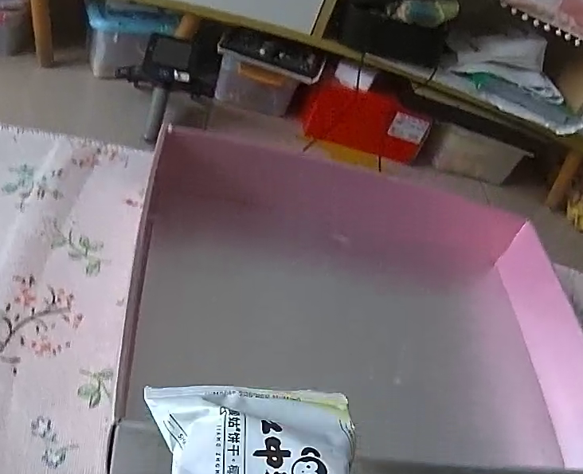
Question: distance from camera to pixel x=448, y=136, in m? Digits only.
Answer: 1.150

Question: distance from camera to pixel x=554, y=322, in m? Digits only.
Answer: 0.341

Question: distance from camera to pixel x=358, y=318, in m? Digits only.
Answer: 0.328

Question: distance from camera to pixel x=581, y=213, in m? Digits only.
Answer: 1.274

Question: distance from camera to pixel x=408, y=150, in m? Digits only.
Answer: 1.144

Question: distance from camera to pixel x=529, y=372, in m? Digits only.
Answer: 0.342

